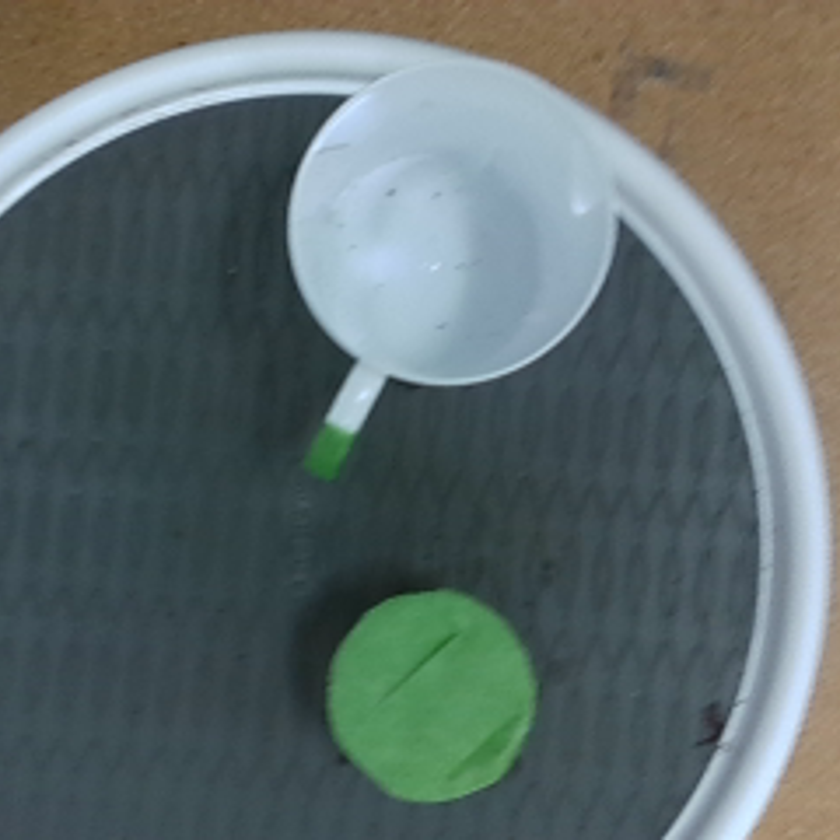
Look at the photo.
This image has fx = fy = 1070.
**Question:** A curtain is raised over the photo from its bottom edge. Which of the pod or the cup gets covered first?
**Answer:** the pod

**Question:** If you scatter-plot the objects' pixel coordinates on matplotlib's default y-up axes without inverting them, which of the cup or the pod is plotted lower?
**Answer:** the cup

